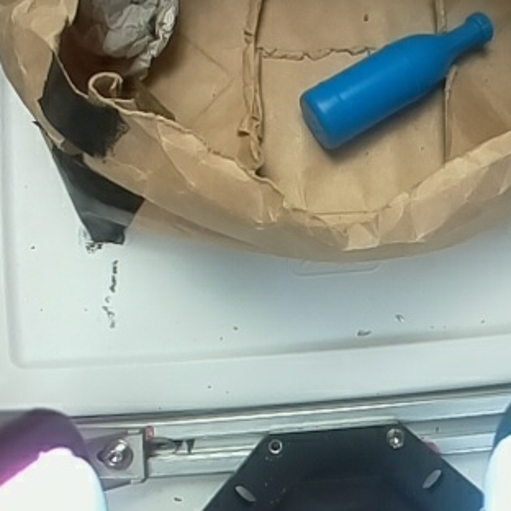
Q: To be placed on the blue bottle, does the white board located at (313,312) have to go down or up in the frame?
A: up
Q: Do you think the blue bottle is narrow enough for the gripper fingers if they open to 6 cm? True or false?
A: true
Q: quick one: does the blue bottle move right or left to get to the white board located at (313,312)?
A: left
